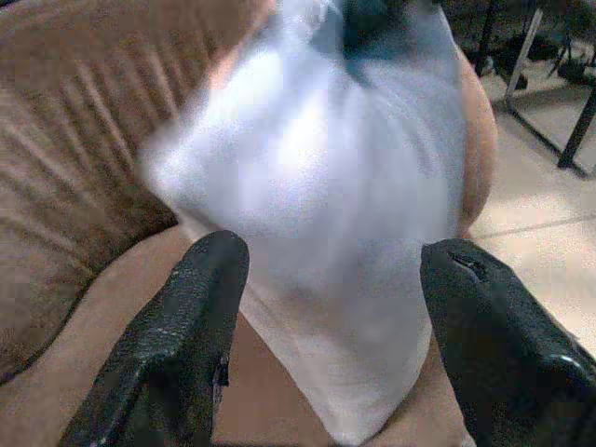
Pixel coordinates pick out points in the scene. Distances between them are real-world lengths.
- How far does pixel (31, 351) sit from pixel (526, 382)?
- 65.9 centimetres
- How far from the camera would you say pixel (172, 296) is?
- 7.0 centimetres
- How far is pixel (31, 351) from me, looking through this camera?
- 54.1 centimetres
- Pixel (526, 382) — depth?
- 6.3 centimetres
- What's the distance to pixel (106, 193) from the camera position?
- 61.0 centimetres
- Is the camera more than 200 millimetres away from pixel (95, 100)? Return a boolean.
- true
